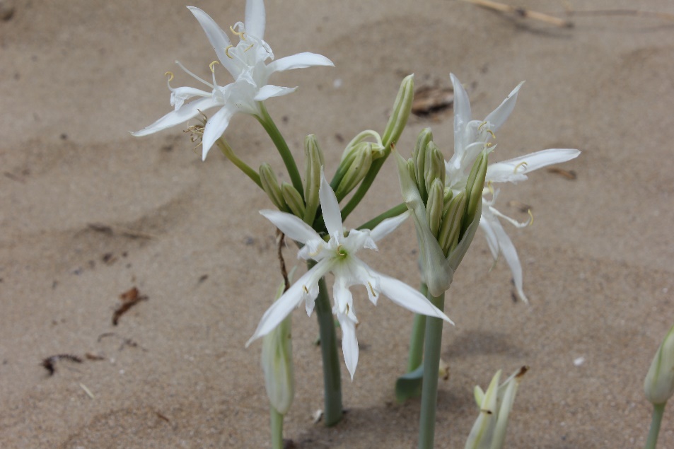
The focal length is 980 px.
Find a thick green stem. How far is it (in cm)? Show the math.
Position in the image: (329, 356)
Edge pixels: (313, 262), (334, 423)
Size in the image = sqrt((334 - 313)**2 + (423 - 262)**2) = 162 px
Physical size ~ 8.4 cm
Depth = focal length * physical size / size in the image = 980 * 8.4 / 162 = 50.8 cm
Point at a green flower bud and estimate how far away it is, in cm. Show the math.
Position in the image: (279, 363)
Edge pixels: (279, 286), (281, 413)
Size in the image = sqrt((281 - 279)**2 + (413 - 286)**2) = 127 px
Physical size ~ 6.2 cm
Depth = focal length * physical size / size in the image = 980 * 6.2 / 127 = 47.8 cm
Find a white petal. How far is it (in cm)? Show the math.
Position in the image: (527, 164)
Edge pixels: (486, 176), (577, 150)
Size in the image = sqrt((577 - 486)**2 + (176 - 150)**2) = 95 px
Physical size ~ 4.3 cm
Depth = focal length * physical size / size in the image = 980 * 4.3 / 95 = 44.4 cm
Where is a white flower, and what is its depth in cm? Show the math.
Position in the image: (494, 172)
Edge pixels: (452, 74), (526, 301)
Size in the image = sqrt((526 - 452)**2 + (301 - 74)**2) = 239 px
Physical size ~ 11.0 cm
Depth = focal length * physical size / size in the image = 980 * 11.0 / 239 = 45.1 cm
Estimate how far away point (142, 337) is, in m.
0.608
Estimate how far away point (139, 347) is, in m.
0.600
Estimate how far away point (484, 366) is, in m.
0.587
